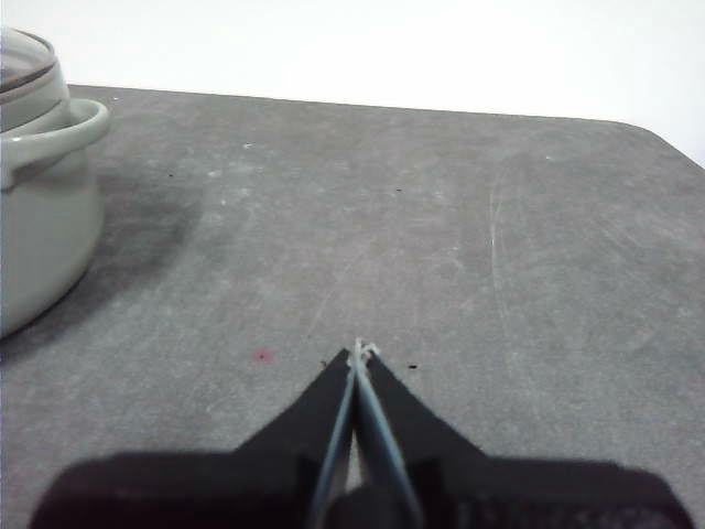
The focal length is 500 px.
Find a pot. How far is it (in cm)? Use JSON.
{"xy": [38, 208], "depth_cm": 26.1}
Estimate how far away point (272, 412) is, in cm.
26.1
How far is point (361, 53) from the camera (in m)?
0.680
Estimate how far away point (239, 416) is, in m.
0.258
